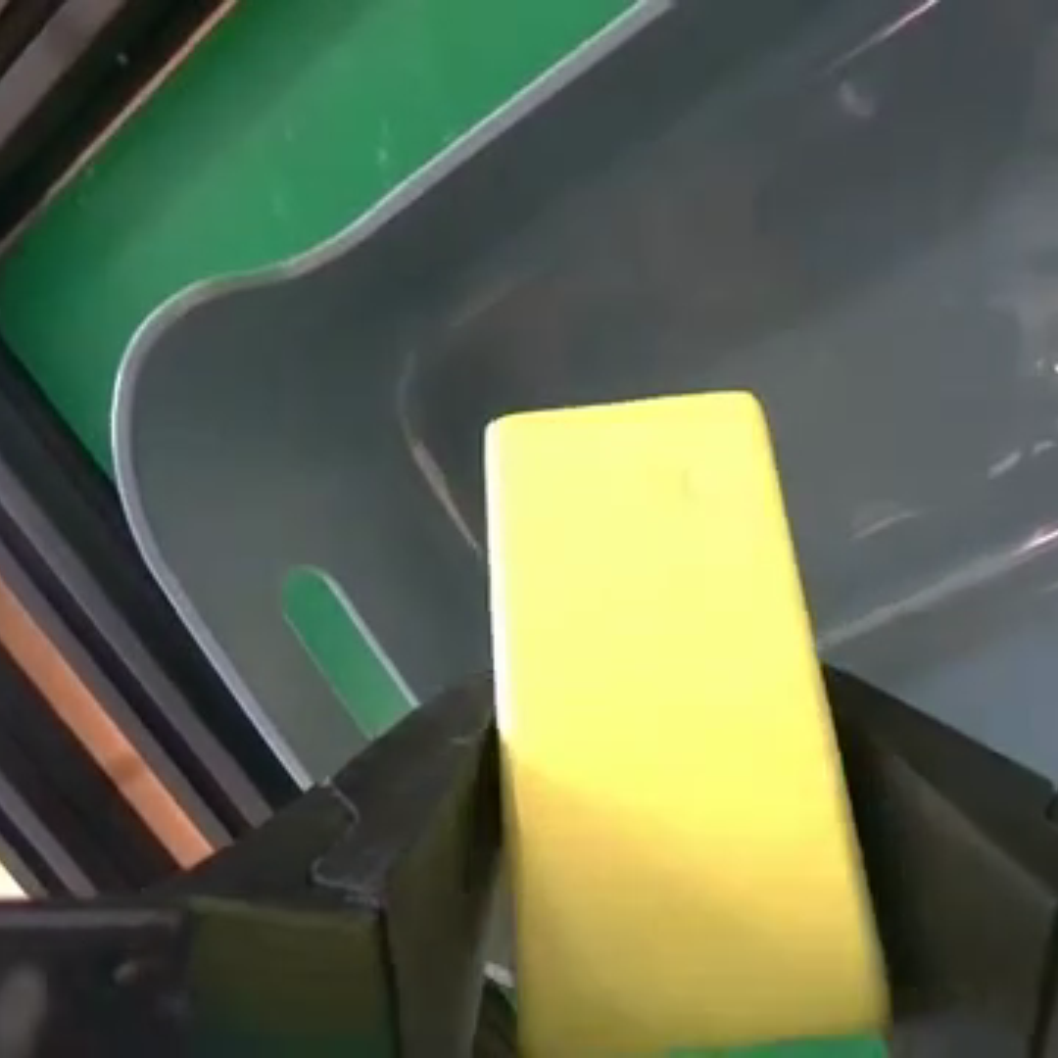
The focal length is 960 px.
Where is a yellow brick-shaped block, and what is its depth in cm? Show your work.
Pixel: (668, 692)
Edge pixels: (501, 748), (832, 721)
Span in pixels = sqrt((832 - 501)^2 + (748 - 721)^2) = 332 px
Physical span: about 3.0 cm
Distance from the camera = focal length * physical span / span in pixels = 960 * 3.0 / 332 = 8.7 cm
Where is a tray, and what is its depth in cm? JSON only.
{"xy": [950, 442], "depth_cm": 15.5}
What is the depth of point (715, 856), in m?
0.081
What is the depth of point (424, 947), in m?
0.070
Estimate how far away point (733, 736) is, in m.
0.084
